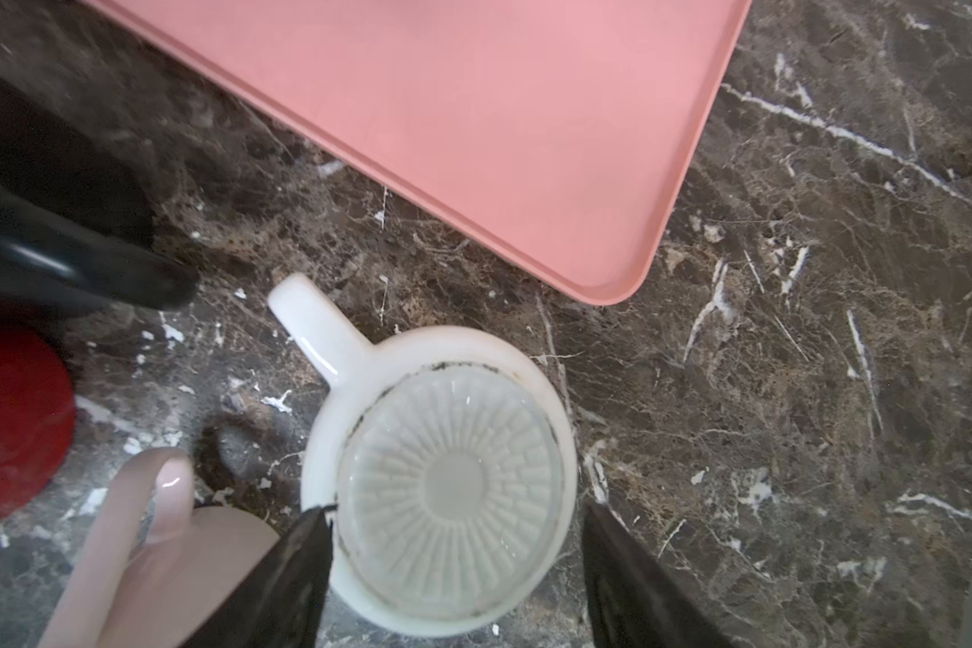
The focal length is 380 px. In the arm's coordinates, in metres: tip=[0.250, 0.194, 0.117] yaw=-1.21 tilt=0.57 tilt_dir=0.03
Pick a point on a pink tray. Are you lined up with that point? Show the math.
Pink tray: at (442, 89)
Where the gripper would land: (435, 488)
Error right in the image: about 0.017 m
Error up in the image: about 0.174 m
Image right, in the arm's axes = (cos(yaw), sin(yaw)) = (cos(-1.21), sin(-1.21)) = (0.353, -0.936)
Image up, in the arm's axes = (-sin(yaw), cos(yaw)) = (0.936, 0.353)
Move = error right * image right + error up * image up = 0.017 * (0.353, -0.936) + 0.174 * (0.936, 0.353) = (0.169, 0.046) m
Target = tip + move = (0.250, 0.194) + (0.169, 0.046) = (0.419, 0.240) m
Distance to move = sqrt(0.169^2 + 0.046^2) = 0.175 m
Lined up (within 0.02 m)? 0.175 >= 0.02, so no
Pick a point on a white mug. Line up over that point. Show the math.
White mug: at (448, 484)
Where the gripper would land: (435, 488)
Error right in the image: about 0.004 m
Error up in the image: about 0.001 m
Image right, in the arm's axes = (cos(yaw), sin(yaw)) = (cos(-1.21), sin(-1.21)) = (0.353, -0.936)
Image up, in the arm's axes = (-sin(yaw), cos(yaw)) = (0.936, 0.353)
Move = error right * image right + error up * image up = 0.004 * (0.353, -0.936) + 0.001 * (0.936, 0.353) = (0.002, -0.003) m
Target = tip + move = (0.250, 0.194) + (0.002, -0.003) = (0.252, 0.191) m
Distance to move = sqrt(0.002^2 + (-0.003)^2) = 0.004 m
Lined up before the move (within 0.02 m)? 0.004 < 0.02, so yes
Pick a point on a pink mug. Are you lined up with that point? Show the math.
Pink mug: at (193, 550)
Where the gripper would land: (435, 488)
Error right in the image: about -0.090 m
Error up in the image: about -0.037 m
Image right, in the arm's axes = (cos(yaw), sin(yaw)) = (cos(-1.21), sin(-1.21)) = (0.353, -0.936)
Image up, in the arm's axes = (-sin(yaw), cos(yaw)) = (0.936, 0.353)
Move = error right * image right + error up * image up = -0.090 * (0.353, -0.936) + (-0.037) * (0.936, 0.353) = (-0.066, 0.071) m
Target = tip + move = (0.250, 0.194) + (-0.066, 0.071) = (0.184, 0.265) m
Distance to move = sqrt((-0.066)^2 + 0.071^2) = 0.097 m
Lined up (within 0.02 m)? 0.097 >= 0.02, so no
